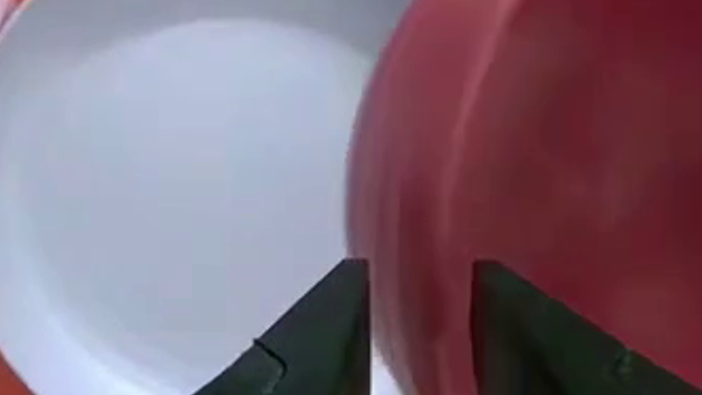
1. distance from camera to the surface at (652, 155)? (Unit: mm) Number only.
199
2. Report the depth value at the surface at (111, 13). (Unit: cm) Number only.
31.4
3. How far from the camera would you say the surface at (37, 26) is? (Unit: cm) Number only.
28.9
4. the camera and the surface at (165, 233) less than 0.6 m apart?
Yes
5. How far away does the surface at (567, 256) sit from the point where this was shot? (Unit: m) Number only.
0.197
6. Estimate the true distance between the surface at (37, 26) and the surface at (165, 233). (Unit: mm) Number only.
106
